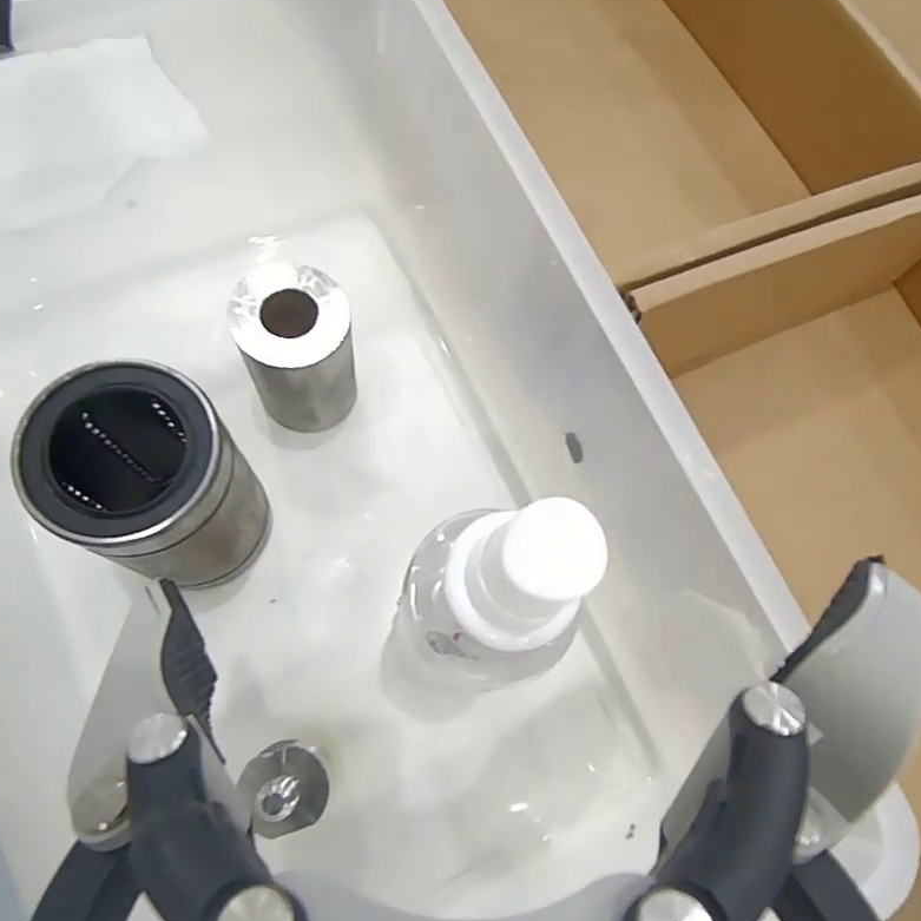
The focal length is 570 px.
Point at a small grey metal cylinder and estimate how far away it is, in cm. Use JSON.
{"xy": [287, 314], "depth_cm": 18.4}
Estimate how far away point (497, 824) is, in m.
0.201
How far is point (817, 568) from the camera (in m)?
0.241
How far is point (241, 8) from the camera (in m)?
0.160
